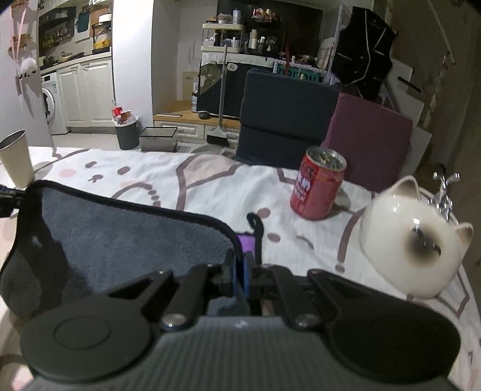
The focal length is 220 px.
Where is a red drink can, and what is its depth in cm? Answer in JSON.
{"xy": [319, 186], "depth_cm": 27.7}
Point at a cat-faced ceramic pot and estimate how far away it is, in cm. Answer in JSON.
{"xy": [412, 241], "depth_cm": 20.1}
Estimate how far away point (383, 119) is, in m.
1.311
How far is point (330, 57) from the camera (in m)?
1.315
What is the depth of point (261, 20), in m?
1.286
